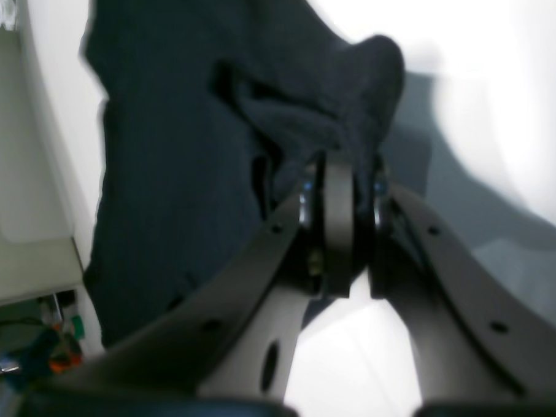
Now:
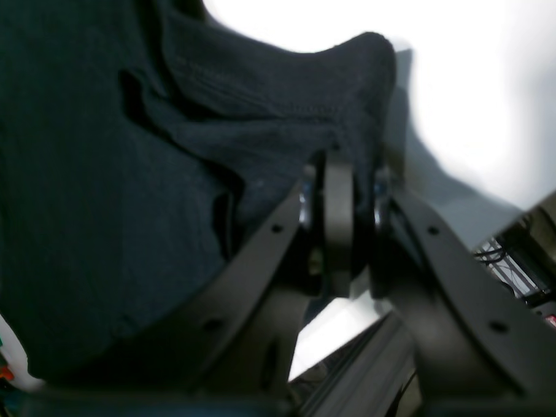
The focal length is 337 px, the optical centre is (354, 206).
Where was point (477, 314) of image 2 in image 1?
on the gripper
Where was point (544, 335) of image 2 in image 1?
on the gripper
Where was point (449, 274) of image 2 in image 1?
on the gripper
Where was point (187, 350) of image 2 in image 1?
on the gripper
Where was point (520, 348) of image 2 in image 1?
on the gripper
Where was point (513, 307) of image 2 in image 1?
on the gripper
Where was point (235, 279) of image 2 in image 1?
on the gripper
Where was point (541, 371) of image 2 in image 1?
on the gripper
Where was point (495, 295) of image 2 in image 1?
on the gripper
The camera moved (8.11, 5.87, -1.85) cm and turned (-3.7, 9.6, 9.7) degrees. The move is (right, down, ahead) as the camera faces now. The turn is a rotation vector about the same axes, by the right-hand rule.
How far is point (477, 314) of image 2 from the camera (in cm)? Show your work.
In image 1: it moves with the camera, so can't triangulate
Estimated depth: about 5.9 cm
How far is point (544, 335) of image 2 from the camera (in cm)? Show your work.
In image 1: it moves with the camera, so can't triangulate
Estimated depth: about 5.5 cm
